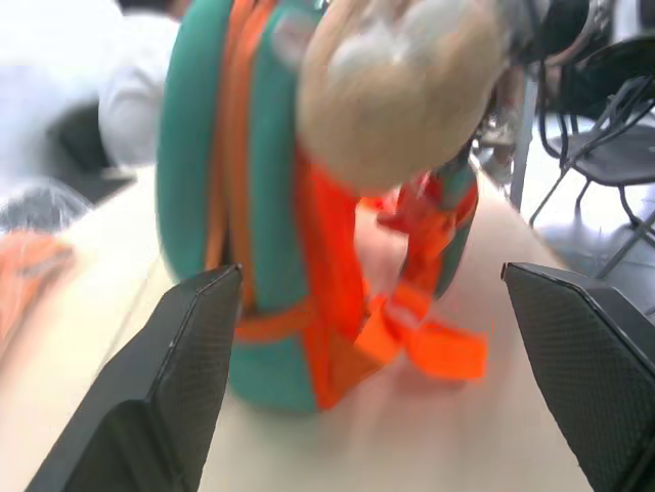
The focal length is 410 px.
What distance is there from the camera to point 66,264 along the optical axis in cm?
45.5

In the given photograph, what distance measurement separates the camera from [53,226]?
0.495 meters

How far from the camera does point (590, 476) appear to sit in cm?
6.9

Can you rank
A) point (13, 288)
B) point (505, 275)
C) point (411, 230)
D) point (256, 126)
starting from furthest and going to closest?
point (13, 288) → point (411, 230) → point (256, 126) → point (505, 275)

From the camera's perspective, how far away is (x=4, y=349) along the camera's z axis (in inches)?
13.45

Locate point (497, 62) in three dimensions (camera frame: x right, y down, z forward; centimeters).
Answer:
(5.7, -6.2, 13.3)

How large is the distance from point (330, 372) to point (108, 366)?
0.583ft

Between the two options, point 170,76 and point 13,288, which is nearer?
point 170,76

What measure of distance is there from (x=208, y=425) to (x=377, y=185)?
0.102 metres

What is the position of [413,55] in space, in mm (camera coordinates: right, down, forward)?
(27, -59, 124)

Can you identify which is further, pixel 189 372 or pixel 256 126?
pixel 256 126

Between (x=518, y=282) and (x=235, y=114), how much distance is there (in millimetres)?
116

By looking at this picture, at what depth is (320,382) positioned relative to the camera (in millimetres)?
227

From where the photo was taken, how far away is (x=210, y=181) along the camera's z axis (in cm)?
16.7

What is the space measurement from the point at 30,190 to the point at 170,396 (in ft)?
1.827

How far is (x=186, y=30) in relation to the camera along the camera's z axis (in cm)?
15.7

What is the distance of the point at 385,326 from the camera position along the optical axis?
23.5 centimetres

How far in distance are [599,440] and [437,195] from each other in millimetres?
183

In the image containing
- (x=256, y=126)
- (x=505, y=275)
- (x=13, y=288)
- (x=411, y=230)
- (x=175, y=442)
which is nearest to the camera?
(x=175, y=442)

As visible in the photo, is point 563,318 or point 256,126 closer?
point 563,318

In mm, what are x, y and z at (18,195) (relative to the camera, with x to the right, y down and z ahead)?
(-374, -64, 483)

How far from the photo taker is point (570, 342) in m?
0.075
